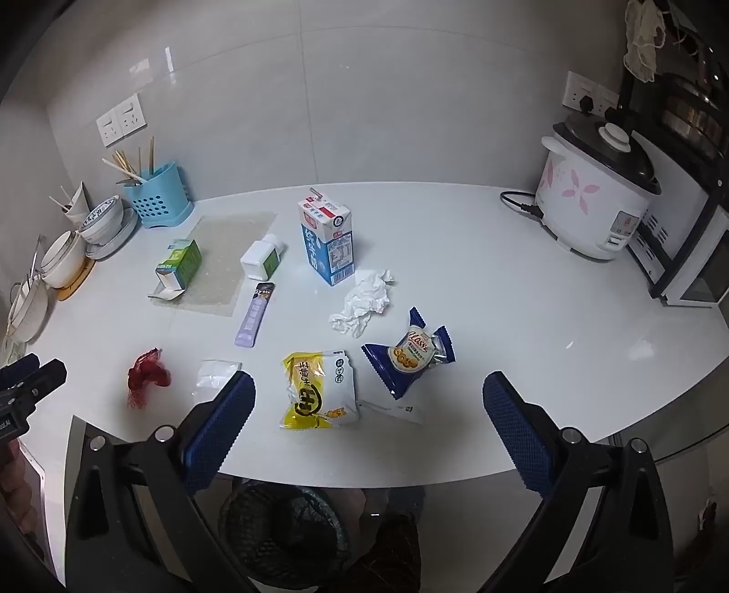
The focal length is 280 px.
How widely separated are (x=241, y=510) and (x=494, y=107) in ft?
3.310

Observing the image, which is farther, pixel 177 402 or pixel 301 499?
pixel 301 499

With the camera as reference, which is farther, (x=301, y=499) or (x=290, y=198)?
(x=301, y=499)

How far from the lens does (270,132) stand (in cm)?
45.7

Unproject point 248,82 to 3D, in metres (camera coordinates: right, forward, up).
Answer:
(-0.226, 0.367, 0.394)

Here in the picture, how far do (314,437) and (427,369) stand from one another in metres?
0.144

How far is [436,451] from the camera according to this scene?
0.247 m

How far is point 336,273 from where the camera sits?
0.374 meters

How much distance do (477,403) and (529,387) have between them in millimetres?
73

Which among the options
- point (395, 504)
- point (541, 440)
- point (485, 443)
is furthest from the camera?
point (395, 504)

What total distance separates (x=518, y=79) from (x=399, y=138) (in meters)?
0.279

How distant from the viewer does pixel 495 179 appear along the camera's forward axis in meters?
0.545

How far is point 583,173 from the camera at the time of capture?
32.2 cm

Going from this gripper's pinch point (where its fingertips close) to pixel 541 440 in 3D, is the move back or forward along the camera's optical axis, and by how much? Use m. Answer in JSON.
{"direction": "back", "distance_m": 0.068}

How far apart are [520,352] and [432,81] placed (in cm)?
46.7

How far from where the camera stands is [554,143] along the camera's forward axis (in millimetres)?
349

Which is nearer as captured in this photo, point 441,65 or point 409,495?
point 441,65

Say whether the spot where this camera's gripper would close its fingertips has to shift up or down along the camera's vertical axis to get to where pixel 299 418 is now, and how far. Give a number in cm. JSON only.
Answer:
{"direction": "down", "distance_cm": 7.9}

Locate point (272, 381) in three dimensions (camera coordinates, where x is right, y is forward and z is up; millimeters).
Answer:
(-113, 297, -95)

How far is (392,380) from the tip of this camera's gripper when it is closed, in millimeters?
160

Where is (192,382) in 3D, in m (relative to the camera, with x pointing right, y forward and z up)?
(-0.224, 0.290, -0.107)

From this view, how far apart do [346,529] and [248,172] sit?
0.775 meters

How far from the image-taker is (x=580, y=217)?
0.367 meters

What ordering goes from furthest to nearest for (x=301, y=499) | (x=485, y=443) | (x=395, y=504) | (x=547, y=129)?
(x=395, y=504)
(x=301, y=499)
(x=547, y=129)
(x=485, y=443)

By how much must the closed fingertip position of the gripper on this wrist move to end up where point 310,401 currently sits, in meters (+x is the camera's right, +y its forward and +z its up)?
(-0.063, 0.136, -0.068)

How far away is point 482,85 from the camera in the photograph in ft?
1.246

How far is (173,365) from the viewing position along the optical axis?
0.303 meters
